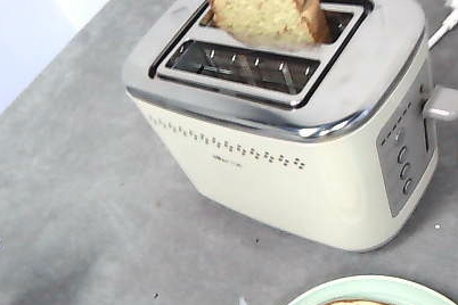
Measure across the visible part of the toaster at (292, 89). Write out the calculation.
True span: about 29.0 cm
Endpoints: (155, 23), (436, 159)
Span in pixels = sqrt((436 - 155)^2 + (159 - 23)^2) = 312 px
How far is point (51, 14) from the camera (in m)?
1.566
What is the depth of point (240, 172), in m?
0.449
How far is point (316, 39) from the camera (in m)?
0.411
